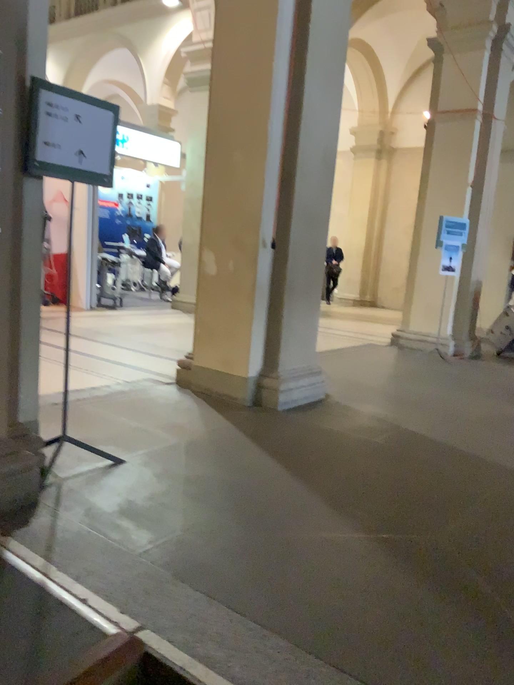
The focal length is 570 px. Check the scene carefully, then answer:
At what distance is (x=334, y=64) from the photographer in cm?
414

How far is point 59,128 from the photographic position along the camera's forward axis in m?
2.57

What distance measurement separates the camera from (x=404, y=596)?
2008 millimetres

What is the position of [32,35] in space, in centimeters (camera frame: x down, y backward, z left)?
(-134, -248, 99)

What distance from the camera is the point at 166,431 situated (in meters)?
3.60

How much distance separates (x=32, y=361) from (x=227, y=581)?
4.69 ft

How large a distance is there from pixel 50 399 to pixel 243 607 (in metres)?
2.45

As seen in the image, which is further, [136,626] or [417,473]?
[417,473]

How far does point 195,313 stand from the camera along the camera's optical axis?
15.2 feet

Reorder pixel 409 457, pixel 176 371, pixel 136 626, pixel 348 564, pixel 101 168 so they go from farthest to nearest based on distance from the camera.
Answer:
pixel 176 371 → pixel 409 457 → pixel 101 168 → pixel 348 564 → pixel 136 626

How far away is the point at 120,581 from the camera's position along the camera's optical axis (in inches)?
76.8

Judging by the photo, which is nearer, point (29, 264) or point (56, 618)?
point (56, 618)

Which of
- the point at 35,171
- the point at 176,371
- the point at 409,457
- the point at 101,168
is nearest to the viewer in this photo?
the point at 35,171

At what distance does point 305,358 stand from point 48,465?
237 cm

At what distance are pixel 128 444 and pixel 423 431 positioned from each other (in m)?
2.08

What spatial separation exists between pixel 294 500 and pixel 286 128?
269cm

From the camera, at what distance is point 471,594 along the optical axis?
6.75ft

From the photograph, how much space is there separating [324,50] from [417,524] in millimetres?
3291

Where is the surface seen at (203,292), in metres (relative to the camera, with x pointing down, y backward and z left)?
(-0.38, -4.48, 0.43)

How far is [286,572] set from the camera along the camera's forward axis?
2094 millimetres

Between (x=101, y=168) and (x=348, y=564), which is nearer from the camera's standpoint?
(x=348, y=564)

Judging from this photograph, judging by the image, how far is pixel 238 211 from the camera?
168 inches

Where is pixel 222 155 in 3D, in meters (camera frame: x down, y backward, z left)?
(-1.40, -4.29, 0.27)
